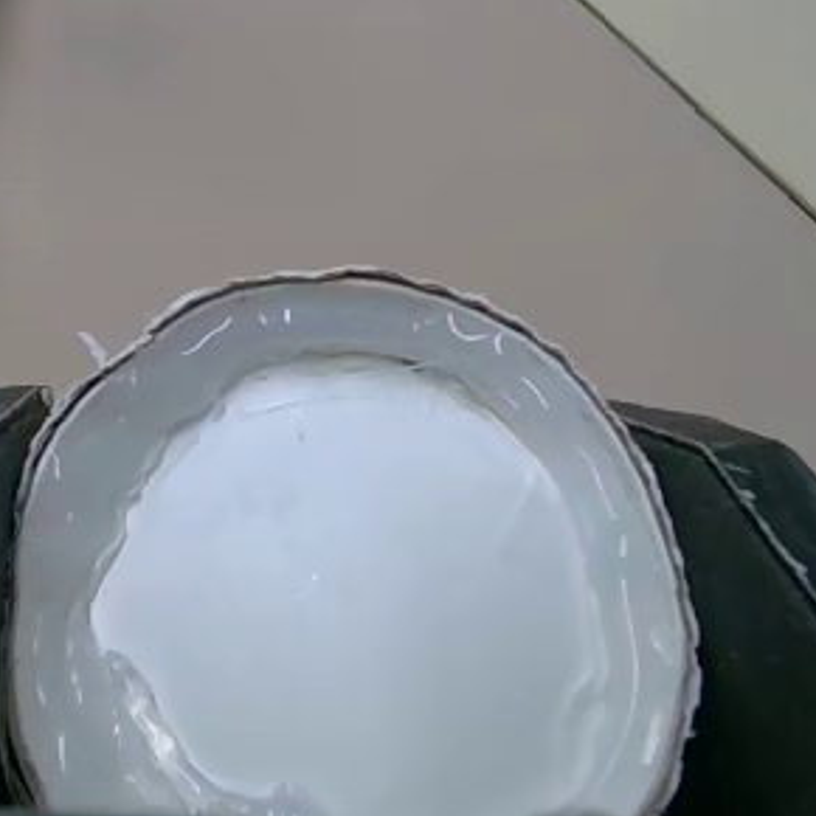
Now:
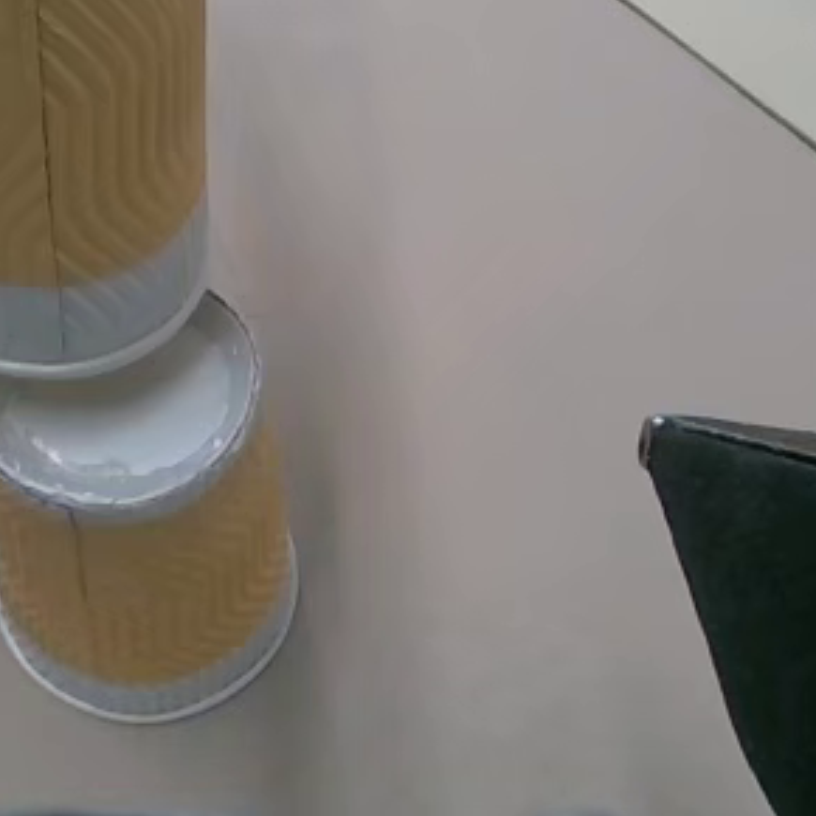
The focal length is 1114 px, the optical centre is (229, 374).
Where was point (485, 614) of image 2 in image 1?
hidden
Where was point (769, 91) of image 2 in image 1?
[729, 105]
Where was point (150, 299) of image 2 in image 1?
moved
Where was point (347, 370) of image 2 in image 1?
hidden
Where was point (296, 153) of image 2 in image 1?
[125, 143]
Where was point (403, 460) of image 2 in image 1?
hidden
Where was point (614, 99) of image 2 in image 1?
[534, 103]
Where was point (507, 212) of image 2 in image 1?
[372, 235]
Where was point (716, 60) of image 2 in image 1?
[668, 62]
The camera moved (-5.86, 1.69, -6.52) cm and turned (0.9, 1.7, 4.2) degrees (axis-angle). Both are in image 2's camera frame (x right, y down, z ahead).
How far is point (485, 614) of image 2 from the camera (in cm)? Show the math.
Same point in image 1: hidden, so can't triangulate
Estimated depth: about 25.1 cm
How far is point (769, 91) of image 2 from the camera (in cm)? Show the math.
Same point in image 1: (729, 105)
Lens distortion: small
Corrected for the turn = (729, 105) rotated by (-0.9, -1.7, -4.2) degrees = (668, 93)
Parallax in x = 668 - 769 = -101 px
Pixels from centre = 668 - 229 = 439 px
Depth = (focal length * move right - pixels from centre * move ahead) / parallax = (1114 * (-5.86) - 439 * (-6.52)) / (-101) = (-6528.04 - (-2862.28)) / (-101) = -3665.76 / (-101) = 36.3 cm
